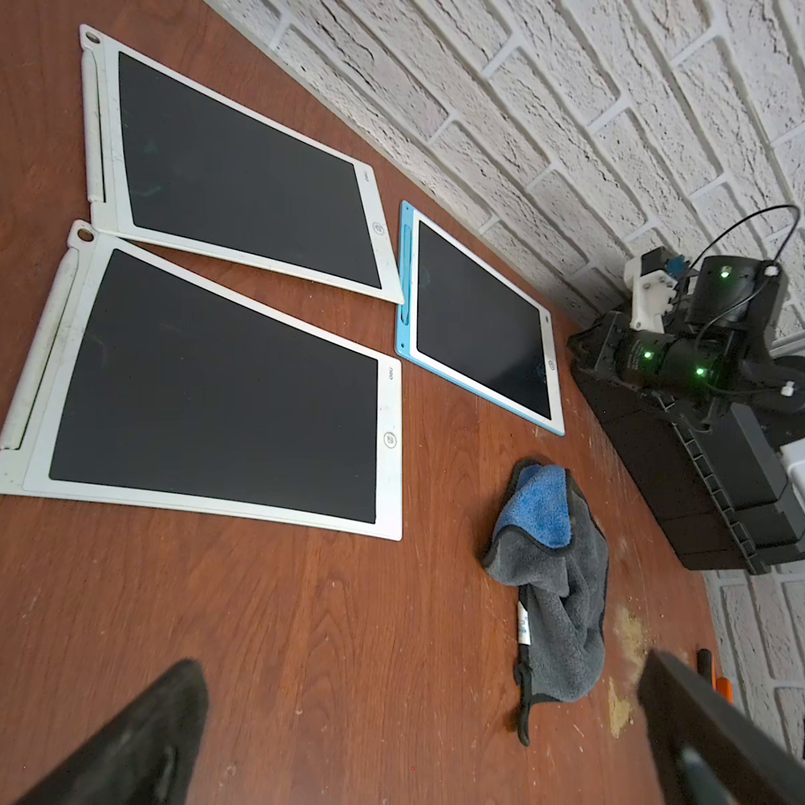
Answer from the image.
distance from fingertips to the blue cloth @ (534, 510): 0.369m.
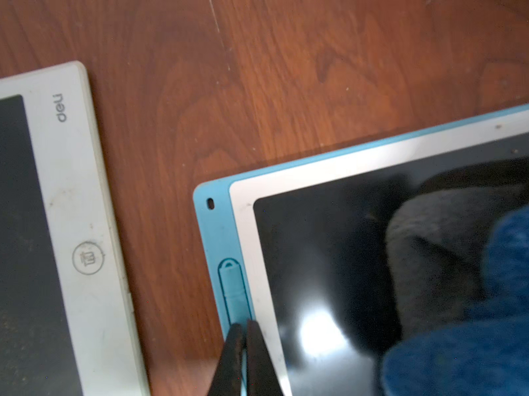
distance from fingertips to the white-framed tablet @ (496, 136): 0.129m.
